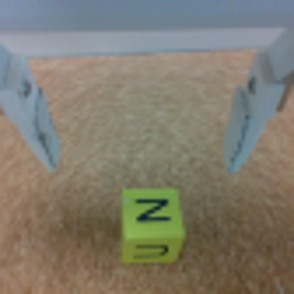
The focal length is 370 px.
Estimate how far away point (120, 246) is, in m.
0.24
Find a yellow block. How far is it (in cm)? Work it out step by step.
Pixel: (152, 232)
Endpoints: (154, 190), (154, 260)
Size in pixels = 260 - 190 = 70 px
Real size ≈ 4.3 cm
Distance from the camera = focal length * real size / size in pixels = 370 * 4.3 / 70 = 22.7 cm
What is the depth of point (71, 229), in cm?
24.7
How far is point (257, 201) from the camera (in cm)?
27.8
